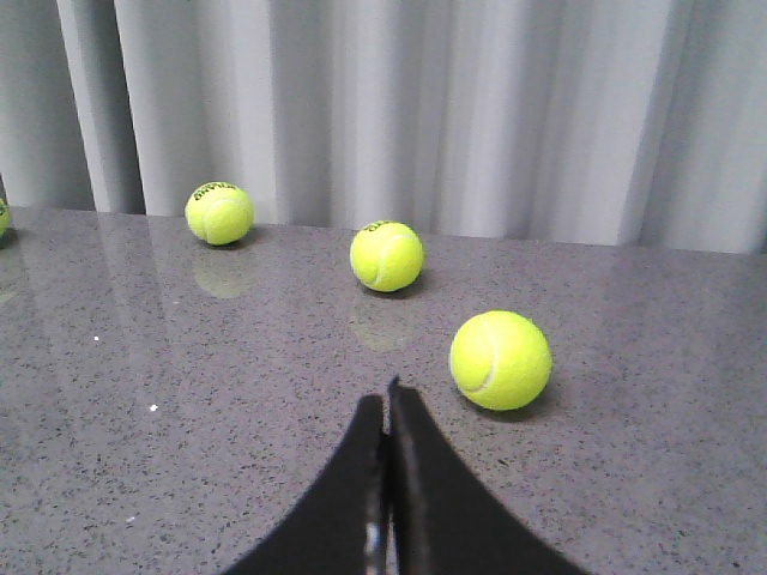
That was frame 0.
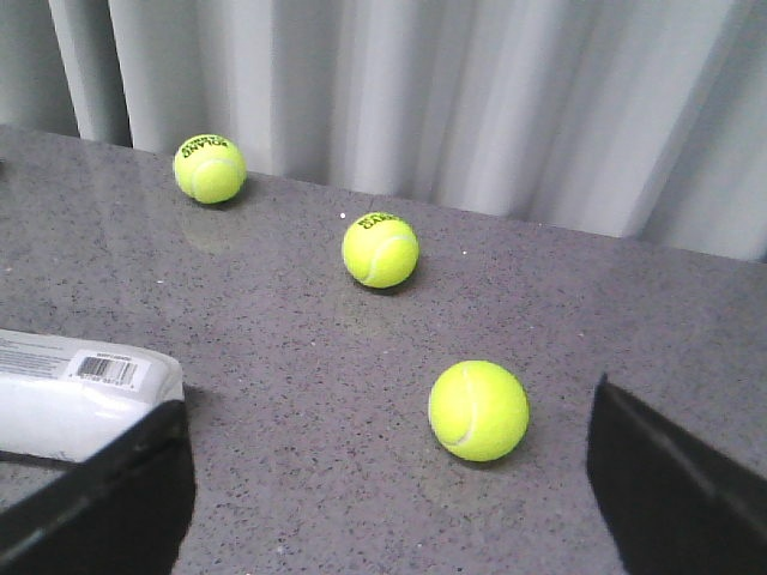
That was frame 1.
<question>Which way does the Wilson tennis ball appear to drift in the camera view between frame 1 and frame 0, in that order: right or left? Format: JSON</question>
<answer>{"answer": "left"}</answer>
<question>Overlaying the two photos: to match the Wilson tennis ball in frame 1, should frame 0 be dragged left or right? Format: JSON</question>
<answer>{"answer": "right"}</answer>
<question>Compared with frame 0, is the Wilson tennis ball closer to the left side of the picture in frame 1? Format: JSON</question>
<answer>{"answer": "no"}</answer>
